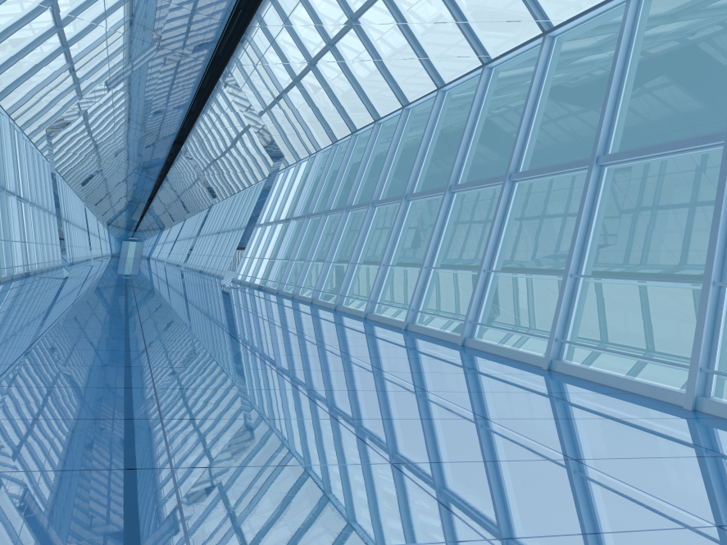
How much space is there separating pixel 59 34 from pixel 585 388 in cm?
881

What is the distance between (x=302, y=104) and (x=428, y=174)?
20918 mm

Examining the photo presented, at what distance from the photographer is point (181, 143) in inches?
715

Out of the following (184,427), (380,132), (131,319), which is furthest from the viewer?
(380,132)

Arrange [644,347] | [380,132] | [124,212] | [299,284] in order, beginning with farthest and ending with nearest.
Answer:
[124,212] → [644,347] → [380,132] → [299,284]

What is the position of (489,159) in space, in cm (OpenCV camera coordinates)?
(676, -583, 3713)

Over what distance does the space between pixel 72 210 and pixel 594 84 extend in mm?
32332

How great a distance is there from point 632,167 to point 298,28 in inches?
1577

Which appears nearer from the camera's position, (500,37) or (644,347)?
(500,37)

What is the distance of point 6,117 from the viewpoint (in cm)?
2035

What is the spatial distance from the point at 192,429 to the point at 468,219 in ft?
103

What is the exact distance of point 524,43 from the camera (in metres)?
10.5

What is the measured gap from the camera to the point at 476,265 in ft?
115

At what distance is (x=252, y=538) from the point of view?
2.70m

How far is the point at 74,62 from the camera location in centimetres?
1178

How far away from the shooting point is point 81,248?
3953 cm

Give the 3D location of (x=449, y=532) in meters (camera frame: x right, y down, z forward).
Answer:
(0.31, 0.87, 2.87)

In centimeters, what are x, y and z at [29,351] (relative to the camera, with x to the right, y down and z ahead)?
(-288, 62, 658)

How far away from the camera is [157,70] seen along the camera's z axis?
10.9m

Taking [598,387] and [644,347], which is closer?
[598,387]

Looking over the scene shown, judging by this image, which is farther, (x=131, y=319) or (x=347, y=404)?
(x=131, y=319)

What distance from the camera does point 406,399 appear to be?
5469 millimetres

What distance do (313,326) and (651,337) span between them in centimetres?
3761
